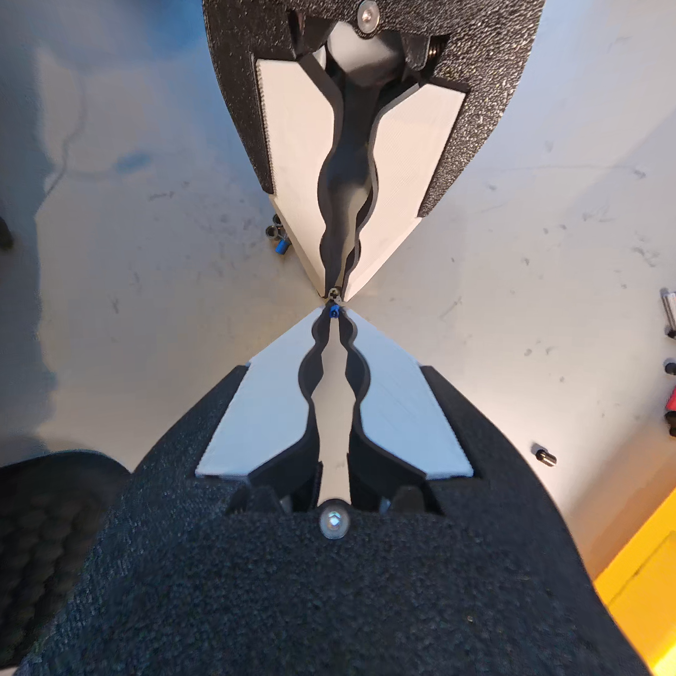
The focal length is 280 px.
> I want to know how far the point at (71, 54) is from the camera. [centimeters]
15.9 cm
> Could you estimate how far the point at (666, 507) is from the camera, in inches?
6.9 in
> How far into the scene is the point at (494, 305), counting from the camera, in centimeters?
17.1 cm
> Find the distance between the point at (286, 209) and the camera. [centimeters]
12.1 cm
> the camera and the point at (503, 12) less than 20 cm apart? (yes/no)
yes
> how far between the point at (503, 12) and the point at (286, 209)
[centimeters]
8.6 cm
